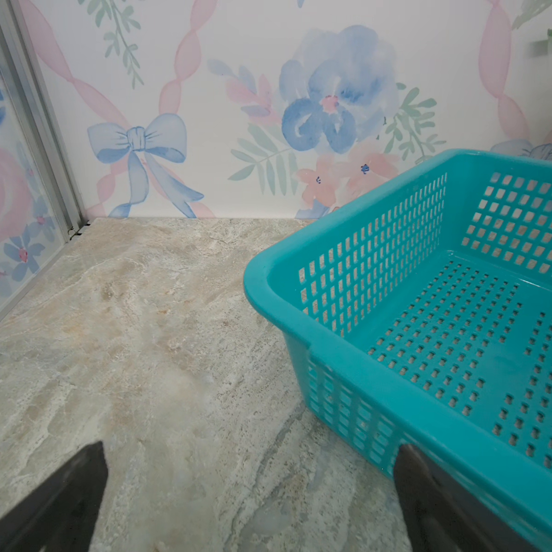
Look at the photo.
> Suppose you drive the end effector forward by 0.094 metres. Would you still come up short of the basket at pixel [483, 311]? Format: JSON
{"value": true}
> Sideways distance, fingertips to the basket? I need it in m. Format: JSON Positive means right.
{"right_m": 0.220}
